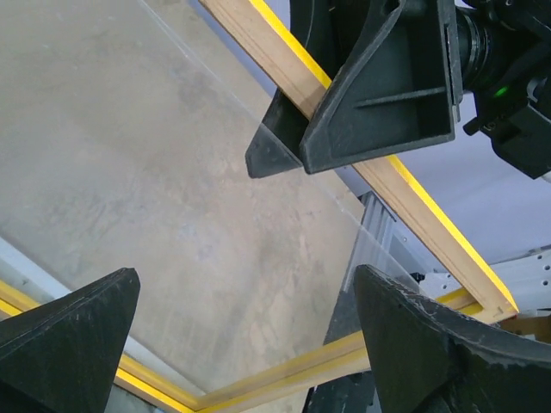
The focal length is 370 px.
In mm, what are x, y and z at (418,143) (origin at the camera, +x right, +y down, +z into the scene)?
(67, -29, 174)

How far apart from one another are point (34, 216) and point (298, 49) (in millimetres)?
334

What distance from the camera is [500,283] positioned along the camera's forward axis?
225 millimetres

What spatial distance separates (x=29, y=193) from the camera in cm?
37.0

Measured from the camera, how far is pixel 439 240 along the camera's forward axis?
21.1 centimetres

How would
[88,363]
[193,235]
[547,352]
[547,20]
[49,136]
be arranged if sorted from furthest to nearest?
[193,235]
[49,136]
[547,20]
[88,363]
[547,352]

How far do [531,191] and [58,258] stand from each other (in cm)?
76.7

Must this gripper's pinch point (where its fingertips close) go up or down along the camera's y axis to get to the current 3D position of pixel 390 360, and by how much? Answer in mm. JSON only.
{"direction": "down", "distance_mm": 19}

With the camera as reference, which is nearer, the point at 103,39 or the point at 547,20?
the point at 547,20

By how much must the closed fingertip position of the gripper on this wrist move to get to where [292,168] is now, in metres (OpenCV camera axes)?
(0.020, -0.045, 0.032)

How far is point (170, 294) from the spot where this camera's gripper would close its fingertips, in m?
0.315

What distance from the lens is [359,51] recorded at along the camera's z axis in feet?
0.520

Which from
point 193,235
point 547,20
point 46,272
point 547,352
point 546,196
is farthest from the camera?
point 546,196

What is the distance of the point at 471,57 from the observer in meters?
0.219

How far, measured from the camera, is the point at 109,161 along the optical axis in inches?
17.36

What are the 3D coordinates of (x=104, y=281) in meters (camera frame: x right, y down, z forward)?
(-0.056, 0.025, 0.119)

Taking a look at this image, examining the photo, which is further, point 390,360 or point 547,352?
point 390,360

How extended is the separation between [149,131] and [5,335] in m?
0.452

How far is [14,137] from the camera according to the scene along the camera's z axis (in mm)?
378

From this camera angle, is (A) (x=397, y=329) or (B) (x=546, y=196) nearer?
(A) (x=397, y=329)

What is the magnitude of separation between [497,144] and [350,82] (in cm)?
17.0

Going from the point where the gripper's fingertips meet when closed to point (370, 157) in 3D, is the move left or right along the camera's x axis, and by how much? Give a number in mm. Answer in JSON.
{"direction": "right", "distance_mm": 53}

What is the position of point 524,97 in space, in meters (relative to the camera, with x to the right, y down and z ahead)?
(0.159, -0.070, 0.239)

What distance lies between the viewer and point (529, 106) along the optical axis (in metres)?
0.236

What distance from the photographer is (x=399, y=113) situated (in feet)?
0.573

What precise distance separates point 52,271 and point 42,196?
0.080 metres

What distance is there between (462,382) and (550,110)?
23.8 centimetres
